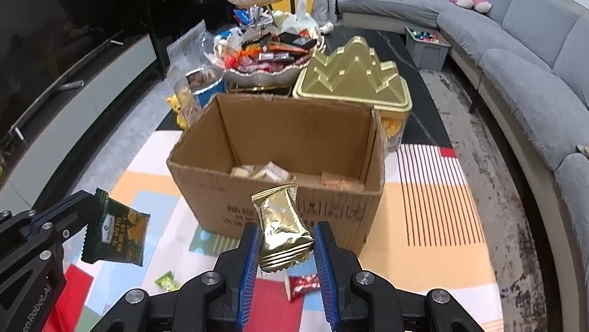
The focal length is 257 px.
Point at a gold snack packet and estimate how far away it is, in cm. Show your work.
Pixel: (282, 231)
Edge pixels: (270, 188), (289, 266)
Span in the image = sqrt((289 - 270)^2 + (266 - 188)^2) = 80 px
True span: about 4.3 cm
Depth = focal length * true span / span in the image = 257 * 4.3 / 80 = 13.8 cm
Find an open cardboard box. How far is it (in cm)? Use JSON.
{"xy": [227, 198], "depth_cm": 27.5}
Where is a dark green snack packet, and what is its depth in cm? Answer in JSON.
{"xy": [116, 235], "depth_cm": 15.7}
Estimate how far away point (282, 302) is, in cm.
29.5
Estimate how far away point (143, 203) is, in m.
0.424
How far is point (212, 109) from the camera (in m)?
0.356
